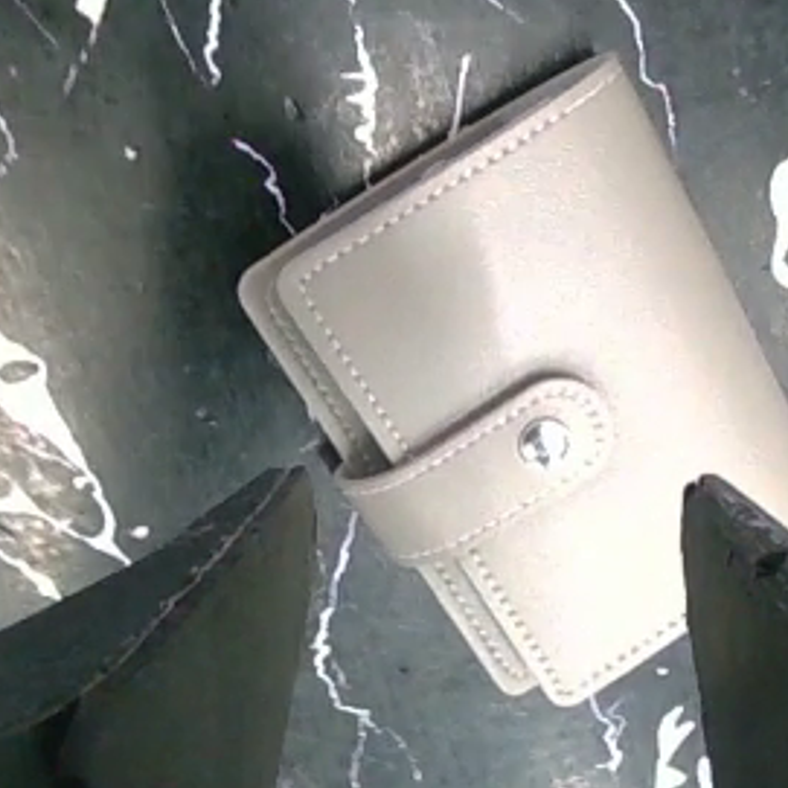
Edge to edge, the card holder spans 0.082 m.
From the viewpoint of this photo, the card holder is 0.203 m away.
